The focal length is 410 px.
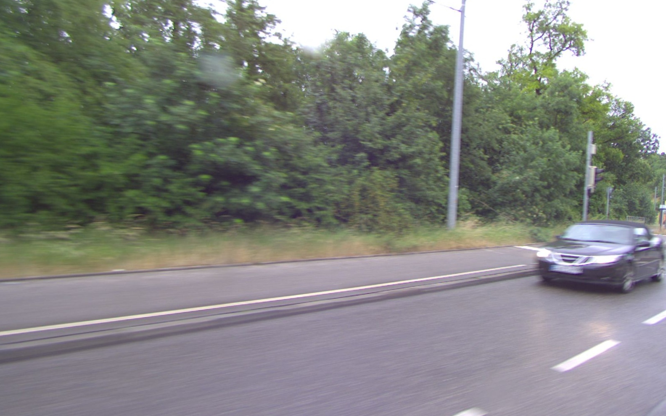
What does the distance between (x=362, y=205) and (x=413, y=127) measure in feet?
17.1

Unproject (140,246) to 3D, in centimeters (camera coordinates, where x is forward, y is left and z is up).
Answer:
(812, 374, -72)

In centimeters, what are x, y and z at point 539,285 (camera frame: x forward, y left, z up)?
(859, -434, -157)

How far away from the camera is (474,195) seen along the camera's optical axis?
2240 cm

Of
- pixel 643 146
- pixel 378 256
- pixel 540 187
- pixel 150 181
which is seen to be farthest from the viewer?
pixel 643 146

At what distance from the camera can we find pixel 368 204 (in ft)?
45.5

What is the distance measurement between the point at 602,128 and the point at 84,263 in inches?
2299

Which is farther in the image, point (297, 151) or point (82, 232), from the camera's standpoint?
point (297, 151)

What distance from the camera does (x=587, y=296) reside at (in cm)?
763

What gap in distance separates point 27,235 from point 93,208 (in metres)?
1.81

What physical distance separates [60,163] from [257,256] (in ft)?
15.6

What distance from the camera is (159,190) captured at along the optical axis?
983 cm

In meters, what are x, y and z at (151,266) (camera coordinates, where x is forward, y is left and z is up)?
(7.74, 3.36, -1.04)

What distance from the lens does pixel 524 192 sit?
22.3 metres

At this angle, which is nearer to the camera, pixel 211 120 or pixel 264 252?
pixel 264 252

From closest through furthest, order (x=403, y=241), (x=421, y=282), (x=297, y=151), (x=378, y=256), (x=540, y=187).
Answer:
(x=421, y=282) → (x=378, y=256) → (x=403, y=241) → (x=297, y=151) → (x=540, y=187)

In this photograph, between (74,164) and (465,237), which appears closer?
(74,164)

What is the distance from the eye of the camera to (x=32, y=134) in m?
8.66

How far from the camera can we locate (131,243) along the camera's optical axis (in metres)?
8.42

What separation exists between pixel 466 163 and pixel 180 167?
1506cm

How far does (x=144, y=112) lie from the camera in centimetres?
932

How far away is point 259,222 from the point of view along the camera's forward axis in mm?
11591

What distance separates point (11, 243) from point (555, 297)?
9.63 metres
